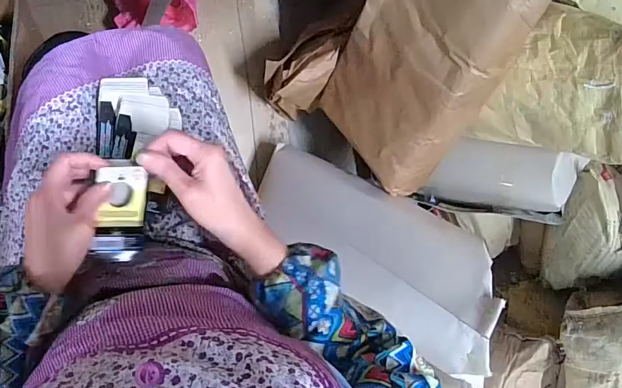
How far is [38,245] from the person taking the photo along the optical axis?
293 millimetres

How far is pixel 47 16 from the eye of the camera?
784mm

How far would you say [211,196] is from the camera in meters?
0.37

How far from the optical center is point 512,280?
1.30 meters

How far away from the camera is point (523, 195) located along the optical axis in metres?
0.96

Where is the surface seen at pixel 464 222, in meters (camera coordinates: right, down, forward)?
(0.466, 0.074, 1.242)

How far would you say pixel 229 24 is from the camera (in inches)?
40.15

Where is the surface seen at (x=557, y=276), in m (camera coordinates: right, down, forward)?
(0.734, 0.205, 1.091)

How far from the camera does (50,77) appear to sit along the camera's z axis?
0.41 meters

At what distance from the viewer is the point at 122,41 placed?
1.476 feet

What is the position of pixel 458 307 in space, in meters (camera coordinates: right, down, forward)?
(0.266, 0.183, 0.707)

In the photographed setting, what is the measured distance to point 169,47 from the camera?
0.48 m
